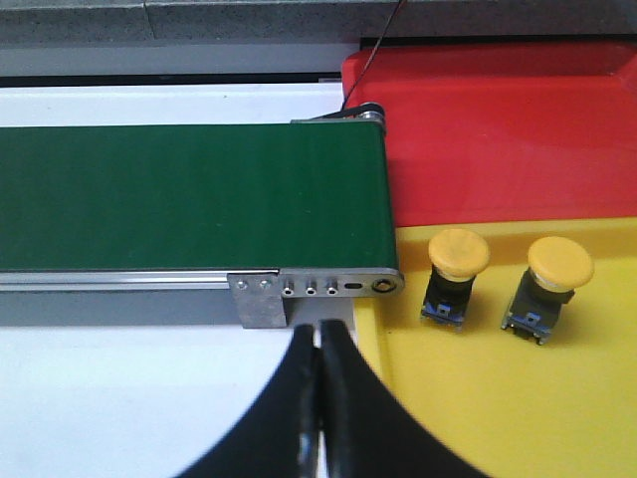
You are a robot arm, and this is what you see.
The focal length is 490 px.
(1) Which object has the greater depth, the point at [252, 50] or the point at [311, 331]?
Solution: point at [252, 50]
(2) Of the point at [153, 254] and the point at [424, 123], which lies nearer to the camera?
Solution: point at [153, 254]
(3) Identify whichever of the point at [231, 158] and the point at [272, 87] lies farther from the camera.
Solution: point at [272, 87]
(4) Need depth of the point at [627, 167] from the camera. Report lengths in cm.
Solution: 45.8
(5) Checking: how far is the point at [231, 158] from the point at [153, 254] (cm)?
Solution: 10.0
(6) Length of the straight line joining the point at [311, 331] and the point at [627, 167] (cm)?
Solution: 45.9
